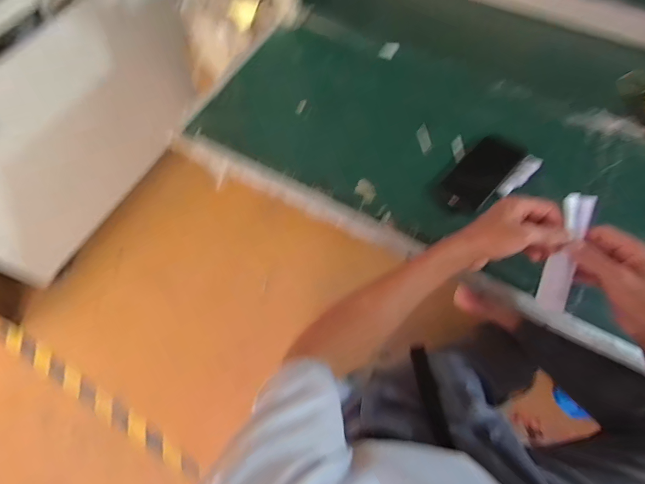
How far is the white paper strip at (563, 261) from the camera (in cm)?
43.8
